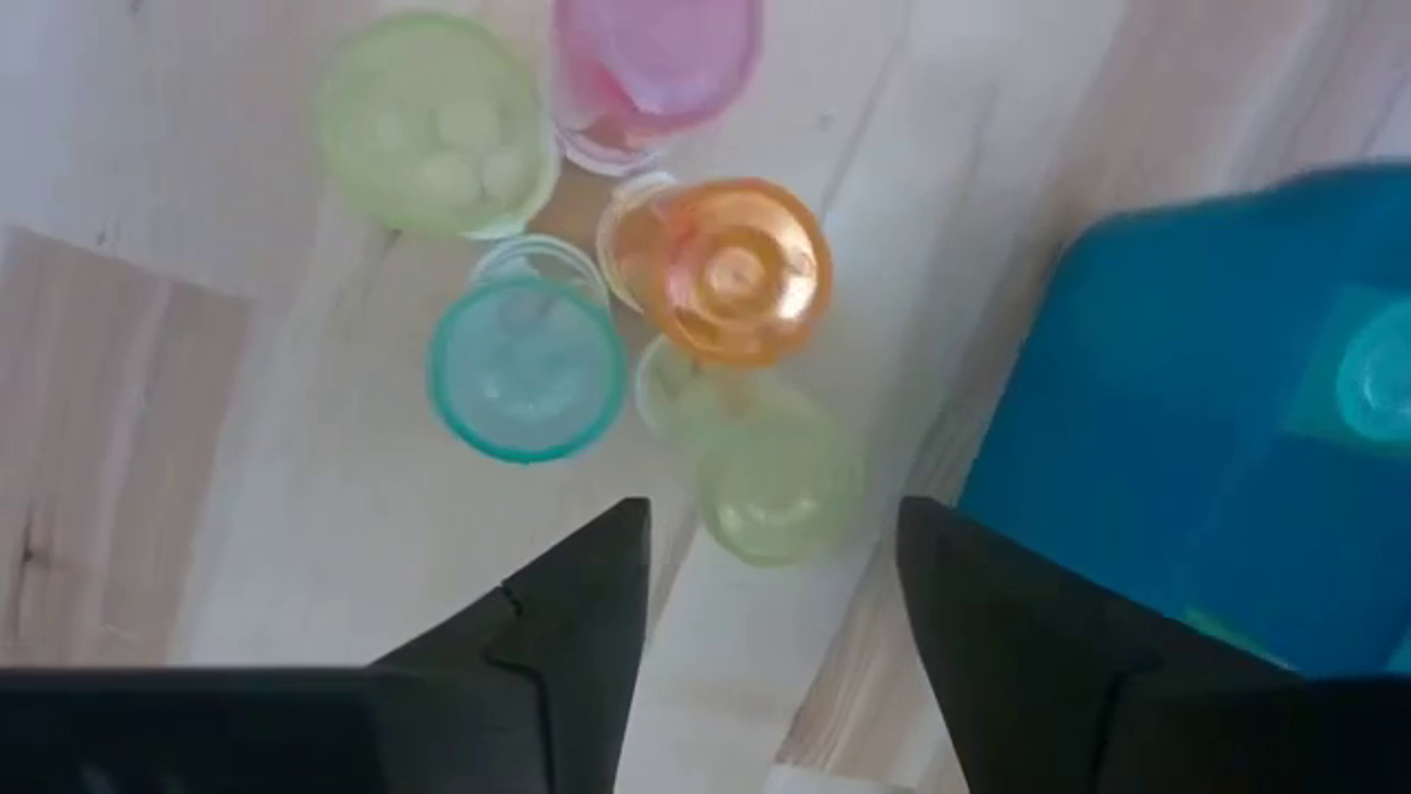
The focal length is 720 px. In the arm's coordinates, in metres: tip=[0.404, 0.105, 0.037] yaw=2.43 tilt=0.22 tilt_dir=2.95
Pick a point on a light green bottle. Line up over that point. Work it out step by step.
Light green bottle: at (431, 122)
Spot straight below the gripper: (780, 524)
Gap right in the image ≈ -0.041 m
Gap up in the image ≈ 0.054 m
Image right, in the arm's axes = (cos(yaw), sin(yaw)) = (cos(2.43), sin(2.43)) = (-0.757, 0.653)
Image up, in the arm's axes = (-sin(yaw), cos(yaw)) = (-0.653, -0.757)
Move = gap right × image right + gap up × image up = -0.041 × (-0.757, 0.653) + 0.054 × (-0.653, -0.757) = (-0.004, -0.068) m
Goal = tip + move = (0.404, 0.105) + (-0.004, -0.068) = (0.400, 0.037) m
Distance to move = √((-0.004)² + (-0.068)²) = 0.068 m
Lined up before the move (within 0.02 m)? 0.068 ≥ 0.02, so no
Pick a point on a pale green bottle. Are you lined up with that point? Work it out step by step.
Pale green bottle: at (772, 475)
Spot straight below the gripper: (780, 524)
Gap right in the image ≈ -0.005 m
Gap up in the image ≈ 0.014 m
Image right, in the arm's axes = (cos(yaw), sin(yaw)) = (cos(2.43), sin(2.43)) = (-0.757, 0.653)
Image up, in the arm's axes = (-sin(yaw), cos(yaw)) = (-0.653, -0.757)
Move = gap right × image right + gap up × image up = -0.005 × (-0.757, 0.653) + 0.014 × (-0.653, -0.757) = (-0.005, -0.014) m
Goal = tip + move = (0.404, 0.105) + (-0.005, -0.014) = (0.399, 0.091) m
Distance to move = √((-0.005)² + (-0.014)²) = 0.015 m
Lined up (within 0.02 m)? 0.015 < 0.02, so yes
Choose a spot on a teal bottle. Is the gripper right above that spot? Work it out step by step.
Teal bottle: at (525, 365)
Spot straight below the gripper: (780, 524)
Gap right in the image ≈ -0.034 m
Gap up in the image ≈ 0.029 m
Image right, in the arm's axes = (cos(yaw), sin(yaw)) = (cos(2.43), sin(2.43)) = (-0.757, 0.653)
Image up, in the arm's axes = (-sin(yaw), cos(yaw)) = (-0.653, -0.757)
Move = gap right × image right + gap up × image up = -0.034 × (-0.757, 0.653) + 0.029 × (-0.653, -0.757) = (0.007, -0.044) m
Goal = tip + move = (0.404, 0.105) + (0.007, -0.044) = (0.411, 0.061) m
Distance to move = √(0.007² + (-0.044)²) = 0.045 m
Lined up (within 0.02 m)? 0.045 ≥ 0.02, so no
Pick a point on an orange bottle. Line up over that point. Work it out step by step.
Orange bottle: at (739, 265)
Spot straight below the gripper: (780, 524)
Gap right in the image ≈ -0.011 m
Gap up in the image ≈ 0.040 m
Image right, in the arm's axes = (cos(yaw), sin(yaw)) = (cos(2.43), sin(2.43)) = (-0.757, 0.653)
Image up, in the arm's axes = (-sin(yaw), cos(yaw)) = (-0.653, -0.757)
Move = gap right × image right + gap up × image up = -0.011 × (-0.757, 0.653) + 0.040 × (-0.653, -0.757) = (-0.018, -0.037) m
Goal = tip + move = (0.404, 0.105) + (-0.018, -0.037) = (0.386, 0.068) m
Distance to move = √((-0.018)² + (-0.037)²) = 0.041 m
Lined up before the move (within 0.02 m)? 0.041 ≥ 0.02, so no
